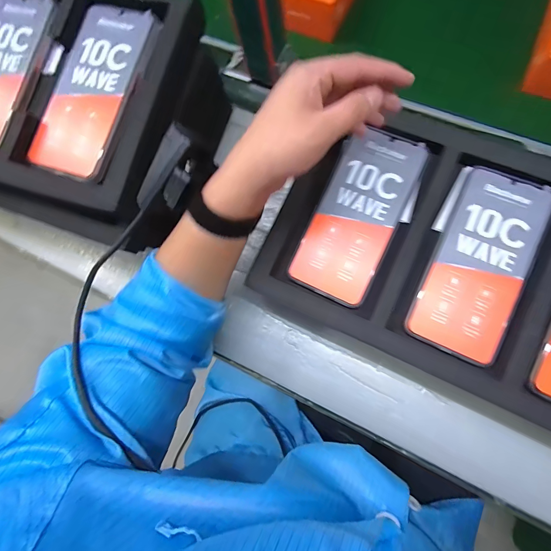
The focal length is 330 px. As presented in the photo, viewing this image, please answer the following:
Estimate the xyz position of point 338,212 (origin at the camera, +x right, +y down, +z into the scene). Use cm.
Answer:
(6.3, -6.3, 32.2)

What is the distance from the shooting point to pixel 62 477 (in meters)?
0.200

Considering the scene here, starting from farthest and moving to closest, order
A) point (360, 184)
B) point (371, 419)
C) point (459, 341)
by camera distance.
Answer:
point (371, 419), point (360, 184), point (459, 341)

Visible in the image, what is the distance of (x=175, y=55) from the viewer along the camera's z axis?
0.299 metres

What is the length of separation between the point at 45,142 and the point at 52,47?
10.5 centimetres

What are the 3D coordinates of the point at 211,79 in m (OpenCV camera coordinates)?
(-0.070, -0.220, 0.364)

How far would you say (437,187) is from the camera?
303 millimetres

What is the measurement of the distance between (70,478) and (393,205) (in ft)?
1.037

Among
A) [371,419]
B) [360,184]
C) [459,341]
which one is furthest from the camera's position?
[371,419]

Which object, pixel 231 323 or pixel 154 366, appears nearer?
pixel 154 366

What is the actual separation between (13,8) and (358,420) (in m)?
0.576

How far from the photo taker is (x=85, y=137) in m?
0.312

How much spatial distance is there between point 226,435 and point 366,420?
235 mm

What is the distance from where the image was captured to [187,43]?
31.0 cm

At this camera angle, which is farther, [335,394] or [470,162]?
[335,394]

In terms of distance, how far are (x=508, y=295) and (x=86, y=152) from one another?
1.318 feet

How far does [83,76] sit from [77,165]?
0.091 metres

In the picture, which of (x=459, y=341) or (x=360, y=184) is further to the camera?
(x=360, y=184)

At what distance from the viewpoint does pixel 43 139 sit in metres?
0.324

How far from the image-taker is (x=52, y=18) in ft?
1.092

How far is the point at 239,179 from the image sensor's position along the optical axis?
23.0cm

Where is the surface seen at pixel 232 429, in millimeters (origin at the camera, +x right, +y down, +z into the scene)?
(-63, 232, 512)

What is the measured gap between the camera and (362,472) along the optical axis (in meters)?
0.312
